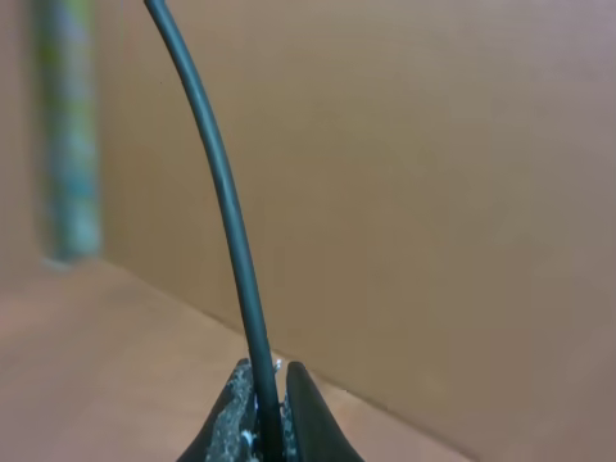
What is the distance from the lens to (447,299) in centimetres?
38.0

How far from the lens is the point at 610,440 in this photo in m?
0.36

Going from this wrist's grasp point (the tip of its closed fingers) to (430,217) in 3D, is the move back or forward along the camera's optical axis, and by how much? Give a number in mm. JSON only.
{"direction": "forward", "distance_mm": 265}

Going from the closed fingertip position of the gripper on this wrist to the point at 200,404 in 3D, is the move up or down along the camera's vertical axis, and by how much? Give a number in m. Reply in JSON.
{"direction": "down", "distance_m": 0.134}

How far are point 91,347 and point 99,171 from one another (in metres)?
0.23

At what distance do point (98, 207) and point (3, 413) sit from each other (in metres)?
0.28

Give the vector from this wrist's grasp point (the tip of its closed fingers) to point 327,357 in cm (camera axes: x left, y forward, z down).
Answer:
(-2.8, 36.7, 10.5)

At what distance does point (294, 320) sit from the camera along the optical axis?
464 millimetres

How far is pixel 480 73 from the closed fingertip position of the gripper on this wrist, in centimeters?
29.0

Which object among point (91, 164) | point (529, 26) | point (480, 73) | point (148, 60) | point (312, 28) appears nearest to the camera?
point (529, 26)

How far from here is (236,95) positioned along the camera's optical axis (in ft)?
1.30

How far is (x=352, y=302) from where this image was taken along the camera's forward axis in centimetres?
42.4

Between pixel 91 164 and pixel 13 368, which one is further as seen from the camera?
pixel 91 164

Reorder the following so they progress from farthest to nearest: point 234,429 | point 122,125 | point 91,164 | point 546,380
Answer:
point 91,164 → point 122,125 → point 546,380 → point 234,429

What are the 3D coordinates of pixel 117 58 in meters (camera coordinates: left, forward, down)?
(0.211, 0.444, -0.191)

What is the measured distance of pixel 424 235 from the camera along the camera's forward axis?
368mm

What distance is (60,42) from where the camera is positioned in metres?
0.45

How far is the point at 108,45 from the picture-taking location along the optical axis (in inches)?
17.52

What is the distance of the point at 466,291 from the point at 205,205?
281mm

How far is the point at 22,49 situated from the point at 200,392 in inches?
16.13

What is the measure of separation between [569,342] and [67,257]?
0.58 m

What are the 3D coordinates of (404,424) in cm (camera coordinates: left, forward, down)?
(-9.7, 42.6, 19.5)

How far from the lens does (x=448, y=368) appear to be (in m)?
0.40

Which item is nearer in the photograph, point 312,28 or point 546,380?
point 312,28

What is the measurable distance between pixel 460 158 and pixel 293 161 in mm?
148

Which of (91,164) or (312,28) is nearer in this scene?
(312,28)

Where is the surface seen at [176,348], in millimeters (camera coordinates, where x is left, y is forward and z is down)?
(146, 453, 130)
